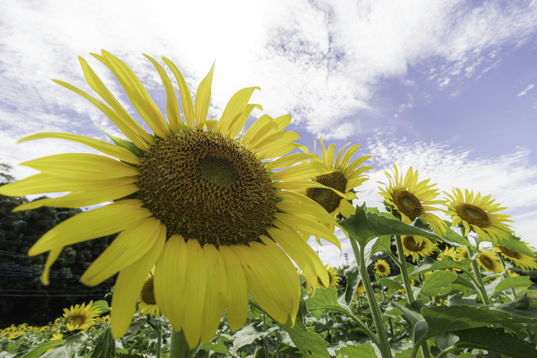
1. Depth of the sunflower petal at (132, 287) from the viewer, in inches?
10.5 inches
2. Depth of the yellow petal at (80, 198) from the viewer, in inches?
11.0 inches
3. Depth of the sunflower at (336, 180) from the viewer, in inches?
28.2 inches
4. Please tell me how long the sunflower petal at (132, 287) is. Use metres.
0.105 metres
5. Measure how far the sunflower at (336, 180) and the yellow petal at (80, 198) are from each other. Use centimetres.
55.2 centimetres
